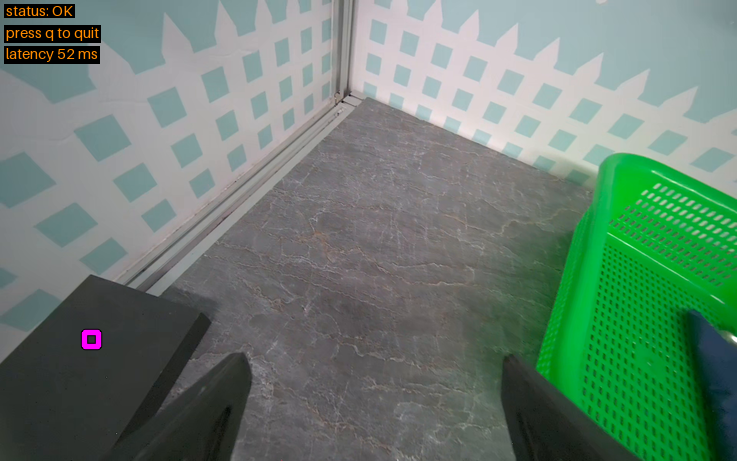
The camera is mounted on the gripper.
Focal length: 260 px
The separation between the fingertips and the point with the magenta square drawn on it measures 22.4 cm.
